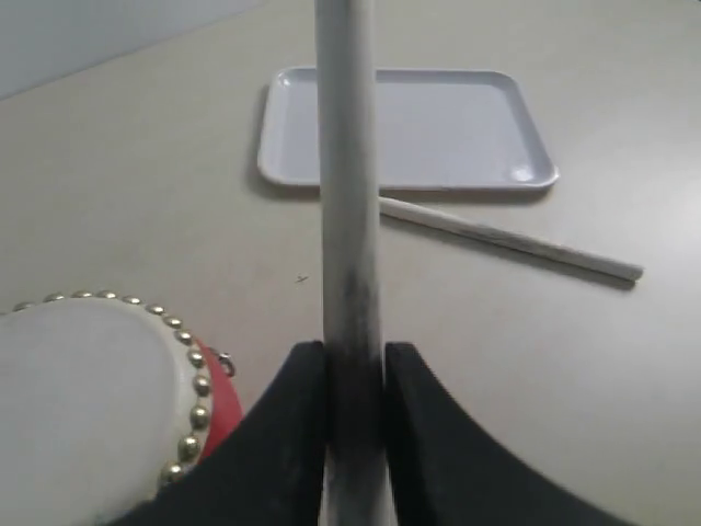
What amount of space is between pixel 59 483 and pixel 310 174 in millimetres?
321

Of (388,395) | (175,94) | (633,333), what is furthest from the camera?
(175,94)

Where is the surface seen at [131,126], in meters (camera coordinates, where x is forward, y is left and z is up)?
(0.510, 0.203, 0.105)

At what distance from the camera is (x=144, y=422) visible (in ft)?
0.659

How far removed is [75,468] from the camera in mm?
188

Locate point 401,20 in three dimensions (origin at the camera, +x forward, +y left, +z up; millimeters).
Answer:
(680, -67, 274)

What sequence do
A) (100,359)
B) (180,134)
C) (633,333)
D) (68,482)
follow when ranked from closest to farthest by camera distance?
(68,482)
(100,359)
(633,333)
(180,134)

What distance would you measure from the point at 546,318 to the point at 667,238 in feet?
0.454

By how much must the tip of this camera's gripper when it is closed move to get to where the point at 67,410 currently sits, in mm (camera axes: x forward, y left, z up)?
(83, 106, -32)

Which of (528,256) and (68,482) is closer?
(68,482)

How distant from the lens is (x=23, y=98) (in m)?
0.537

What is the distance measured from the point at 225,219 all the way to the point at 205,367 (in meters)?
0.215

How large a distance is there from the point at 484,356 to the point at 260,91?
0.359 m

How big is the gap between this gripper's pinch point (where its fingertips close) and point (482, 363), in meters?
0.244

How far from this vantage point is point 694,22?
69.4 centimetres

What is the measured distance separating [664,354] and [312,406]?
1.106 ft

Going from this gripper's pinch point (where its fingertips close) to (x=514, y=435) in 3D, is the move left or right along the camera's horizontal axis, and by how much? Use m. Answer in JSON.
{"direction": "right", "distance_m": 0.094}

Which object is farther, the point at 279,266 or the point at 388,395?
the point at 279,266

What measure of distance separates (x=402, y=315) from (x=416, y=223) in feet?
0.304

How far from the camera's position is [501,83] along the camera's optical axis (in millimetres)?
570

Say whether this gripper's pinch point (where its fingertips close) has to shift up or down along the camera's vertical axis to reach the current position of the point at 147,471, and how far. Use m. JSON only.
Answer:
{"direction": "down", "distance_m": 0.050}

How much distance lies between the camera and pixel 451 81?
0.574 metres

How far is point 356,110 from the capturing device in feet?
0.381

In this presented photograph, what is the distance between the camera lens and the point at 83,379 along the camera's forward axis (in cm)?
21.1

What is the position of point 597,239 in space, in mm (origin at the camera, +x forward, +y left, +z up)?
(422, -194, -1)

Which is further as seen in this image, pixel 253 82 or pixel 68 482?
pixel 253 82

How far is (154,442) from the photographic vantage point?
197mm
